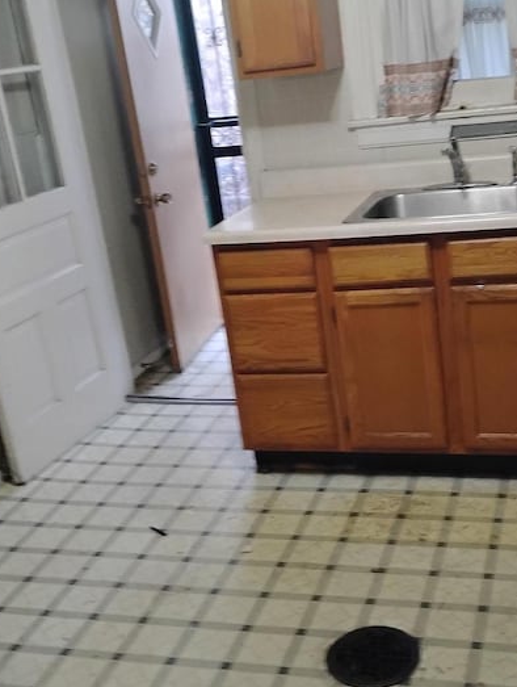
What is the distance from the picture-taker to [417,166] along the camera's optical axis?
10.7ft

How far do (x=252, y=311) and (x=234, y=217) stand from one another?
373 millimetres

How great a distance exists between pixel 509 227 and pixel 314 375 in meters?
0.80

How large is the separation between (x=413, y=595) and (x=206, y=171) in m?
3.26

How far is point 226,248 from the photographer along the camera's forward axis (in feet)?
9.66

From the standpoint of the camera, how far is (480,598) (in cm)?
238

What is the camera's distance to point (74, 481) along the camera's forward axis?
11.1 feet

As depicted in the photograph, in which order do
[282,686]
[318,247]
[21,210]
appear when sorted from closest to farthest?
1. [282,686]
2. [318,247]
3. [21,210]

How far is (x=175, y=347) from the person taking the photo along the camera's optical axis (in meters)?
4.25

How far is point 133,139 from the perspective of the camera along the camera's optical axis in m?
4.01

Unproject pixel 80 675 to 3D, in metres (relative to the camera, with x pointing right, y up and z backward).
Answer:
(-0.44, -0.82, -2.35)

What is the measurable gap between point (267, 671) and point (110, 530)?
0.94 m

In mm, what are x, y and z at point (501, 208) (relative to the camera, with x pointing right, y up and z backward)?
(823, 457, -3087)

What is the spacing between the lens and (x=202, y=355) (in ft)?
14.8

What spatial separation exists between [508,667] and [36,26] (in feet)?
8.99

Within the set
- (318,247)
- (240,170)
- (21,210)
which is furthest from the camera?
(240,170)

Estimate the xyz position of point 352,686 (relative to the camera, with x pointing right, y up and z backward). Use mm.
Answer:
(217, -788, -2146)

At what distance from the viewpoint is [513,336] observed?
2.72 metres

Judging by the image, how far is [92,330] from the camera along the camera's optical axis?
3.80 m

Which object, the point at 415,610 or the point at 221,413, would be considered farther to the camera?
the point at 221,413

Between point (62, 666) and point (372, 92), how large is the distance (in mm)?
2136

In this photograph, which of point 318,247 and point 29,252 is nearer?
point 318,247
